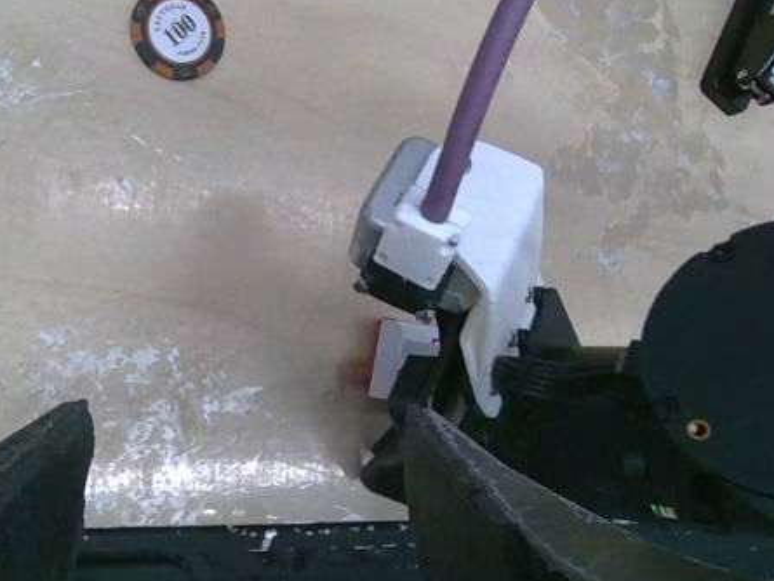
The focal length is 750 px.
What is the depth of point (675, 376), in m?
0.16
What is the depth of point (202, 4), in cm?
31.4
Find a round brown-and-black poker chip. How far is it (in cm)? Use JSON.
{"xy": [176, 30], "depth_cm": 31.0}
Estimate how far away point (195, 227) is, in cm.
31.9
